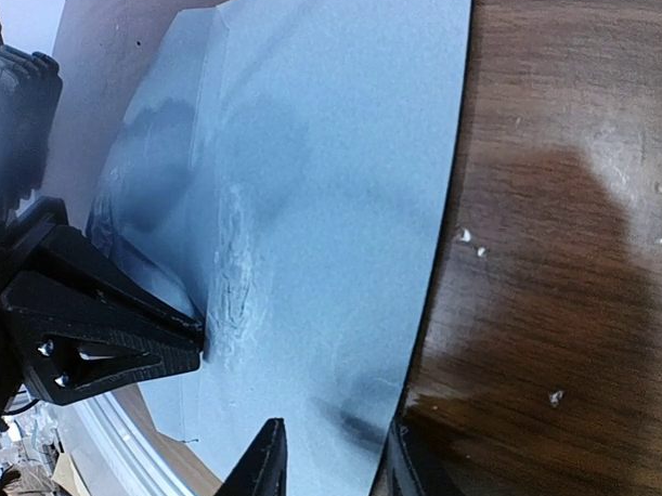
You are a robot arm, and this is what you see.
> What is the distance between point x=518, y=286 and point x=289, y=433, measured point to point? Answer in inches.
3.6
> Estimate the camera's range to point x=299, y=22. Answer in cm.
10.3
